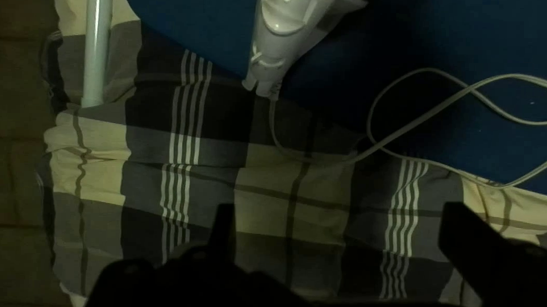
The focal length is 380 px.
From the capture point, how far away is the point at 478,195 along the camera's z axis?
47.5 centimetres

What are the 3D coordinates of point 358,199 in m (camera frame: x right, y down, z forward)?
(0.107, 0.058, 0.485)

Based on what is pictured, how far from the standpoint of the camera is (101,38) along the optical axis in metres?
0.482

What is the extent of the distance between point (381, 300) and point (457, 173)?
194 mm

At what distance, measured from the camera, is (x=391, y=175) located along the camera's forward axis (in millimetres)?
478

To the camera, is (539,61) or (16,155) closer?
(539,61)

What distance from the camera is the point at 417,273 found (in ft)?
1.647

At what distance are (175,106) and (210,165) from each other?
3.28 inches

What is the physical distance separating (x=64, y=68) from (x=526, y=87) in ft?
1.904

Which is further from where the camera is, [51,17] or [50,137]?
[51,17]

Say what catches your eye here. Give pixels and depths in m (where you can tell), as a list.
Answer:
- white tube (97, 42): 0.483 m
- iron (286, 18)

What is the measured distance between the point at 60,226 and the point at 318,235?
1.245 feet

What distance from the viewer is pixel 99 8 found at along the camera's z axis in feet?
1.557

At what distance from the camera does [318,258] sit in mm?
502

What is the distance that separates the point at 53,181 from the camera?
0.555 metres

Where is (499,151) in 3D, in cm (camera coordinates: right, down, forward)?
(26.8, -0.2, 45.8)

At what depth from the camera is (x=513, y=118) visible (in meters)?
0.443

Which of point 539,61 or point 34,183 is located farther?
point 34,183
